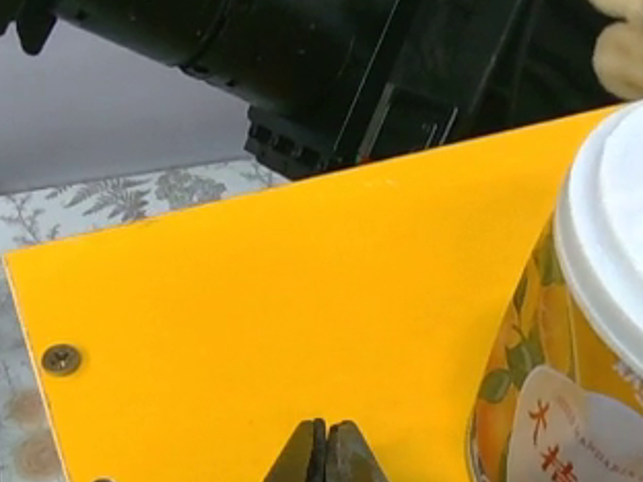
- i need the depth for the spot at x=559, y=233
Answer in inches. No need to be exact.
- 5 in.
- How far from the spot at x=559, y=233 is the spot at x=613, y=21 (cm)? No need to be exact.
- 38 cm.
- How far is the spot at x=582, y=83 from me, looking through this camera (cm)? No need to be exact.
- 48 cm.
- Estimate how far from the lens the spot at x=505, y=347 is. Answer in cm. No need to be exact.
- 15 cm.
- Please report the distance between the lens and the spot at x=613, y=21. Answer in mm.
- 460 mm.
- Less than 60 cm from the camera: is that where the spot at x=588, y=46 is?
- Yes.
